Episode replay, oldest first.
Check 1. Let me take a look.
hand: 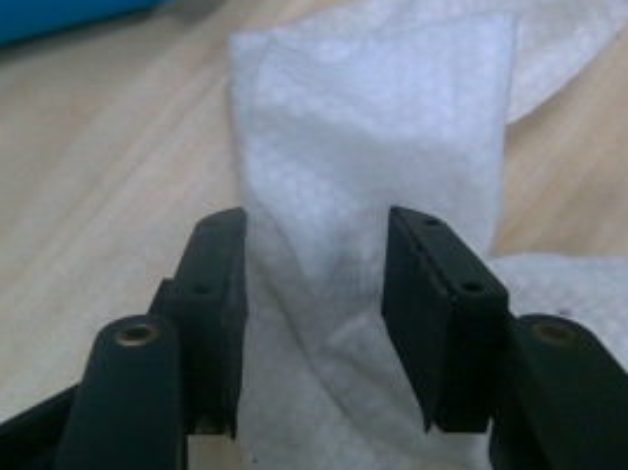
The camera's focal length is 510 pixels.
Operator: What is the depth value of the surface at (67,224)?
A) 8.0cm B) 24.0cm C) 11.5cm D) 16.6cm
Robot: C
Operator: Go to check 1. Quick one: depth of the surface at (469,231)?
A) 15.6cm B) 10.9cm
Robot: B
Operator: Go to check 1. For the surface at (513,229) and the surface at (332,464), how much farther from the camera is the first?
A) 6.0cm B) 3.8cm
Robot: B
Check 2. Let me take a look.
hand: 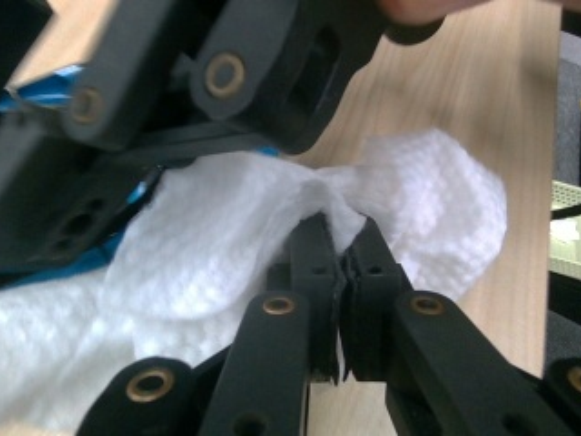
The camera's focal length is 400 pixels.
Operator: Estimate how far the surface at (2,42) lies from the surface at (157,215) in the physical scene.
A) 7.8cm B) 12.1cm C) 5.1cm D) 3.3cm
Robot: C
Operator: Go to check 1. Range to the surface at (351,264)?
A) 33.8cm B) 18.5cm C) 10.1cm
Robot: C
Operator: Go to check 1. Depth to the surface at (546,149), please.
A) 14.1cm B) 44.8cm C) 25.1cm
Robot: A
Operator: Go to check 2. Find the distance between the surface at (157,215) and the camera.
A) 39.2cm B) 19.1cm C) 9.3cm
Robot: C
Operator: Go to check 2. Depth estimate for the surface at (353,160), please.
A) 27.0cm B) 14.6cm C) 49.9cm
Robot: B
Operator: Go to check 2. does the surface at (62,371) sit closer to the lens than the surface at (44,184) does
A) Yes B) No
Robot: B
